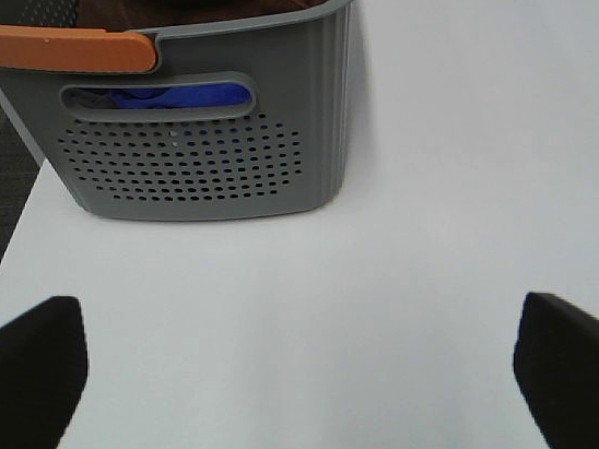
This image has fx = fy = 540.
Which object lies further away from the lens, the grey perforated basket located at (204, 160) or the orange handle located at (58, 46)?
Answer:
The grey perforated basket.
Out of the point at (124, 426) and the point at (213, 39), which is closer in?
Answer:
The point at (213, 39).
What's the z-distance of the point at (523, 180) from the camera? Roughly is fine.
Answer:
~0.46 m.
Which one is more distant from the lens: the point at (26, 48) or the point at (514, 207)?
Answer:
The point at (514, 207).
